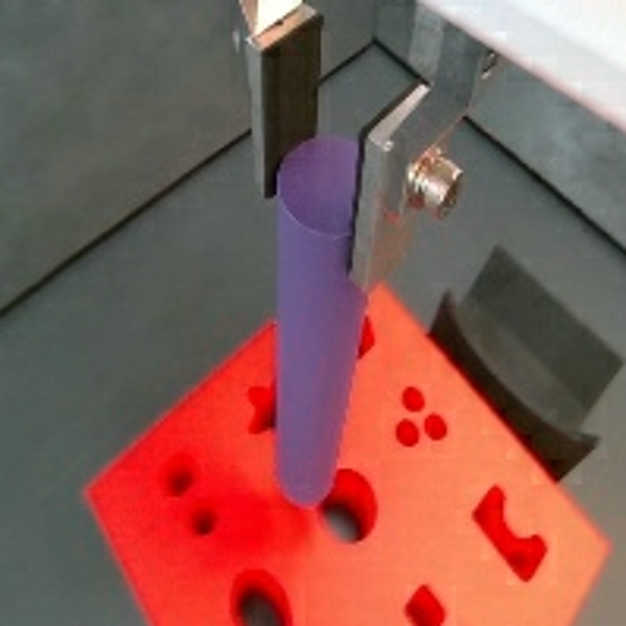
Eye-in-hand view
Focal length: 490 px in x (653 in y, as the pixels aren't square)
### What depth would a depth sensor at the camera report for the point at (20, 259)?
15 inches

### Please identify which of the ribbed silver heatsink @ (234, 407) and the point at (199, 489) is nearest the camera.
not in view

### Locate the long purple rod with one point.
(313, 350)

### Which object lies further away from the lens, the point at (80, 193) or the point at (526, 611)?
the point at (80, 193)

